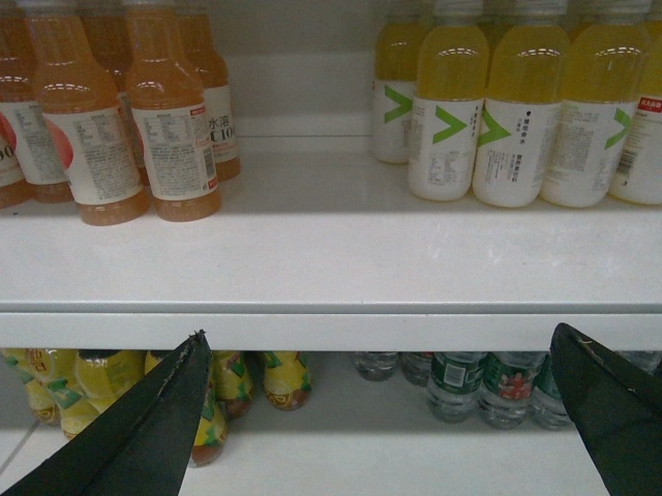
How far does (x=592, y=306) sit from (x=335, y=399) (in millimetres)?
379

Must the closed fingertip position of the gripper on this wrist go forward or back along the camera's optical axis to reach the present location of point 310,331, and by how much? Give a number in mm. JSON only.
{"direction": "forward", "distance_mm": 190}

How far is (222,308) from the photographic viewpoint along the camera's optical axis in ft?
0.966

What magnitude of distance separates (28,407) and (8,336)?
1.141 feet

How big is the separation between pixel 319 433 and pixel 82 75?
0.461m

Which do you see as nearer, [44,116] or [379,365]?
[44,116]

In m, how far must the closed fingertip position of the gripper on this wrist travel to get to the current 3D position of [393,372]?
0.537

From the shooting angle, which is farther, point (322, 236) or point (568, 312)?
point (322, 236)

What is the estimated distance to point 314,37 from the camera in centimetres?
49.8

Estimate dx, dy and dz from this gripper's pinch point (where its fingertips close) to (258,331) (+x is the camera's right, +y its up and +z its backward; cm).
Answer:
(-6.6, -2.8, -19.1)

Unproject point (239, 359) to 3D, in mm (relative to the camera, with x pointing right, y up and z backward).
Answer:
(-123, -123, -507)

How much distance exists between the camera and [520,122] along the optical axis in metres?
0.360

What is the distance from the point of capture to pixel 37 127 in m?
0.399

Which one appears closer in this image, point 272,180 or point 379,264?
point 379,264

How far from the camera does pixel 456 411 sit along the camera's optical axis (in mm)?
529

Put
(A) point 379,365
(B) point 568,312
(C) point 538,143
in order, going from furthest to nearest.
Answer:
(A) point 379,365
(C) point 538,143
(B) point 568,312

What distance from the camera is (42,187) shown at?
0.428 m

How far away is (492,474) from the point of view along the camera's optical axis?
483 mm

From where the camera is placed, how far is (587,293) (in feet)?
0.964

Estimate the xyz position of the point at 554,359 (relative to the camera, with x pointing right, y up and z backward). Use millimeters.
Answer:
(52, -24, -99)

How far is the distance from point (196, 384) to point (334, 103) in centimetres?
50.5

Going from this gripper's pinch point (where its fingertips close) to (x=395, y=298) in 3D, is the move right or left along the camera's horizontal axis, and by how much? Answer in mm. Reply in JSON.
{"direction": "right", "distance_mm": 30}

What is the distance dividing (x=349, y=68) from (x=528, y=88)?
0.240 m

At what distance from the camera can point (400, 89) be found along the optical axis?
468mm

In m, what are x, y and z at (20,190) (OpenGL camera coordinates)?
(-0.338, 0.072, -0.435)

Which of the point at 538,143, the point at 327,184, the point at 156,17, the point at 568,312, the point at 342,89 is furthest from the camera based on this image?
the point at 342,89

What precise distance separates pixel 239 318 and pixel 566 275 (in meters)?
0.245
